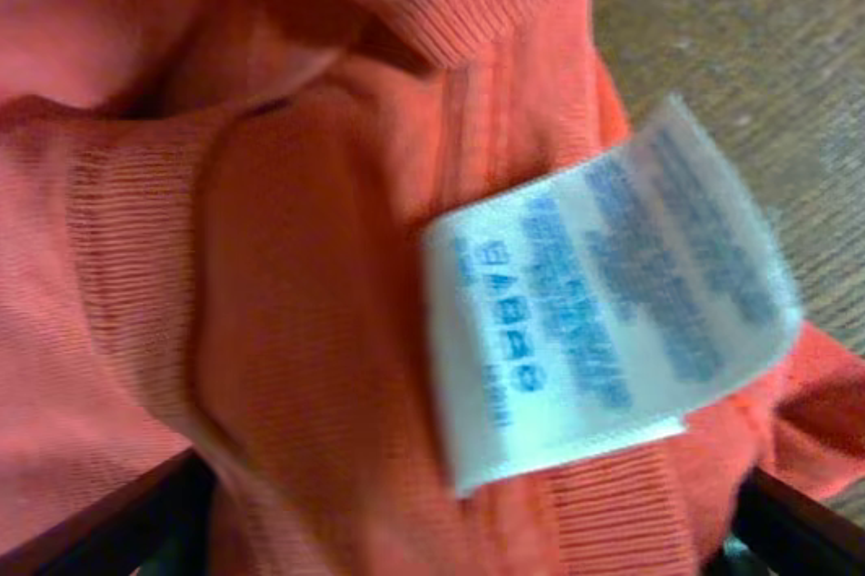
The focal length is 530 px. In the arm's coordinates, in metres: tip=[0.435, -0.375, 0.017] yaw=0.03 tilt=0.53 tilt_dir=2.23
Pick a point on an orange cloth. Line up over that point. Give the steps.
Orange cloth: at (179, 248)
Where the gripper would land: (451, 470)
Gap right in the picture ≈ -0.030 m
Gap up in the picture ≈ 0.039 m
Picture right, in the arm's axes = (cos(yaw), sin(yaw)) = (cos(0.03), sin(0.03)) = (1.000, 0.030)
Picture up, in the arm's axes = (-sin(yaw), cos(yaw)) = (-0.030, 1.000)
Move = gap right × picture right + gap up × picture up = -0.030 × (1.000, 0.030) + 0.039 × (-0.030, 1.000) = (-0.031, 0.038) m
New position = tip + move = (0.435, -0.375) + (-0.031, 0.038) = (0.404, -0.337) m
Length of the move = √((-0.031)² + 0.038²) = 0.049 m
Lined up before moving (within 0.02 m)? 0.049 ≥ 0.02, so no
